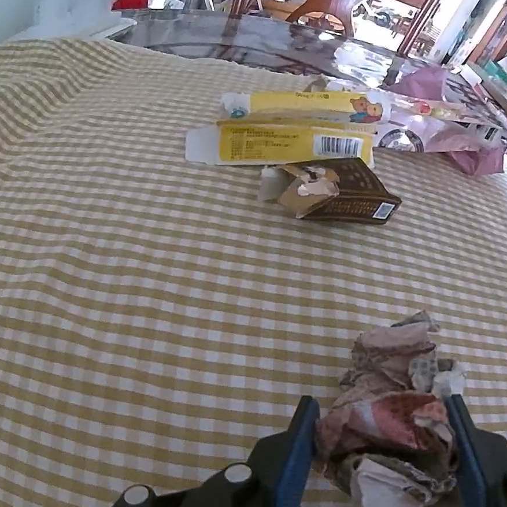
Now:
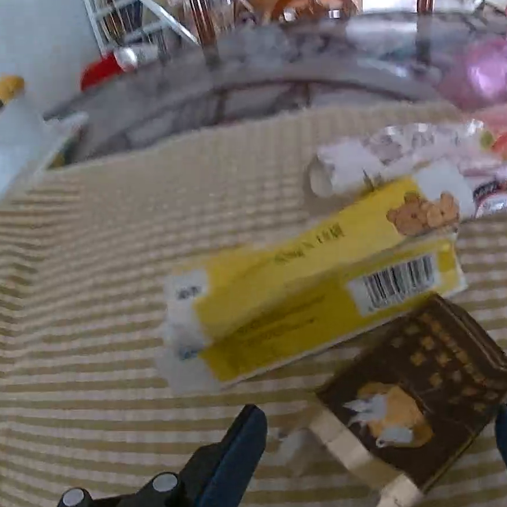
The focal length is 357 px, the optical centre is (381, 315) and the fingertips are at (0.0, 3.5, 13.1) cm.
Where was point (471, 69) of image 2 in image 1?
[412, 79]
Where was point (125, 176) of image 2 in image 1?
[168, 66]
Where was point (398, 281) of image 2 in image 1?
[338, 146]
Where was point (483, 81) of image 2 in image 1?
[417, 88]
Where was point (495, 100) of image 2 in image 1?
[421, 97]
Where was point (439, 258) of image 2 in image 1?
[363, 144]
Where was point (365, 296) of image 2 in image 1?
[319, 146]
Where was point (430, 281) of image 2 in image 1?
[355, 153]
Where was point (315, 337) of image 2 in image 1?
[285, 155]
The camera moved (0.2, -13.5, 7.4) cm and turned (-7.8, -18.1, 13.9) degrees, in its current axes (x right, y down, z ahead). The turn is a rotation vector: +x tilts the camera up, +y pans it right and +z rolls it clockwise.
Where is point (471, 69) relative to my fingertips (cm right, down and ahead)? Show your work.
Same point in image 1: (412, 79)
Lens distortion: too large to triangulate
Depth ≈ 17.9 cm
Right of the camera ≈ 5.6 cm
Down from the camera ≈ -15.4 cm
Offset = (right, down, depth) − fingertips = (5.6, -15.4, 17.9) − (0.0, 3.5, 13.1) = (5.6, -18.9, 4.8) cm
Is that point where the fingertips would close? no
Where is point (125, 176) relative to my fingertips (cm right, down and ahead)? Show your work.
Same point in image 1: (168, 66)
Lens distortion: too large to triangulate
Depth ≈ 20.6 cm
Right of the camera ≈ -19.7 cm
Down from the camera ≈ -10.7 cm
Offset = (right, down, depth) − fingertips = (-19.7, -10.7, 20.6) − (0.0, 3.5, 13.1) = (-19.7, -14.2, 7.5) cm
Is that point where the fingertips would close? no
